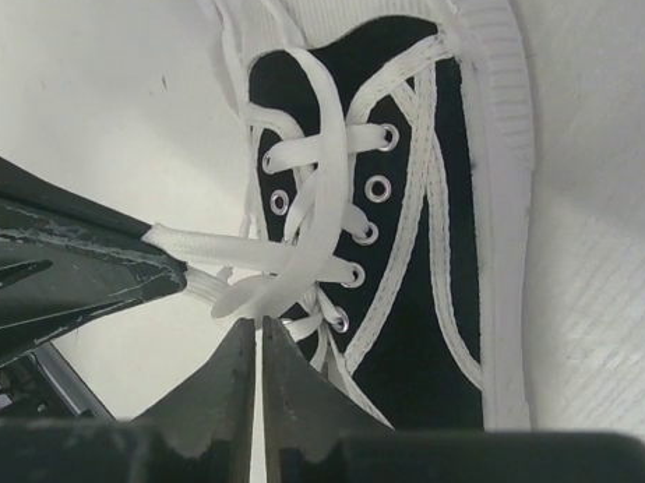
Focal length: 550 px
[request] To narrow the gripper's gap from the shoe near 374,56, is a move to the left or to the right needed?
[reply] Right
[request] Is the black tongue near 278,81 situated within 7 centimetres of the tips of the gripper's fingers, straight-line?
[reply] No
